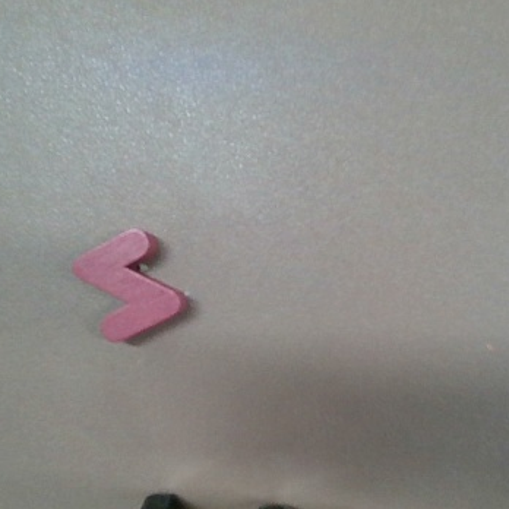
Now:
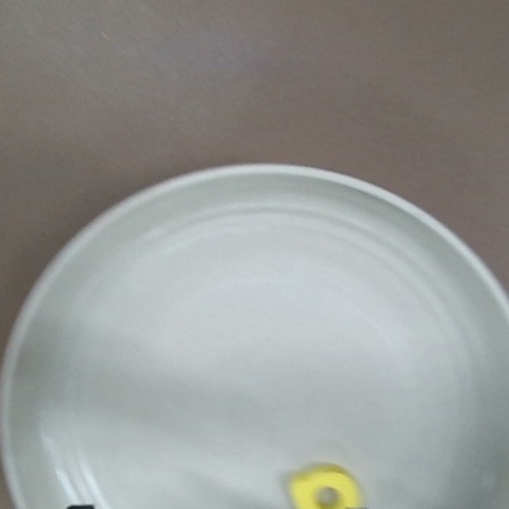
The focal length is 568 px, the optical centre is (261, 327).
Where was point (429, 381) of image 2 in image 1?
out of view
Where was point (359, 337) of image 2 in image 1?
out of view
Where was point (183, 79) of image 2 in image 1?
out of view
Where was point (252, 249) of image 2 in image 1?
out of view
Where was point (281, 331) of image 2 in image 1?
out of view
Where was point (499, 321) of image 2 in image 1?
out of view
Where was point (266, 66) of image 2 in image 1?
out of view
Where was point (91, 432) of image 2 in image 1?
out of view
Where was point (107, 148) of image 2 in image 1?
out of view
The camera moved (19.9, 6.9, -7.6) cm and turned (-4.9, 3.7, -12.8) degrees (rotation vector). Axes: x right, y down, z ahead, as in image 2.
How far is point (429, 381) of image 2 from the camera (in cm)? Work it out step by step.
In image 1: out of view, so can't triangulate
Estimated depth ~ 21.6 cm
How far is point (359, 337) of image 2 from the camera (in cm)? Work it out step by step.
In image 1: out of view, so can't triangulate
Estimated depth ~ 21.8 cm
